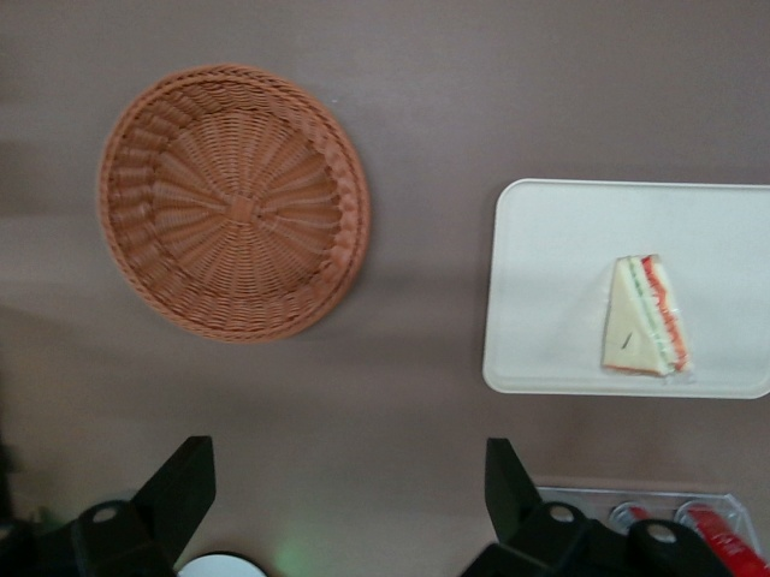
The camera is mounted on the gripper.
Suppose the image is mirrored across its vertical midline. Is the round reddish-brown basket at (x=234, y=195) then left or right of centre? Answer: right
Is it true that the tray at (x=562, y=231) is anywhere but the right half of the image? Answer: no
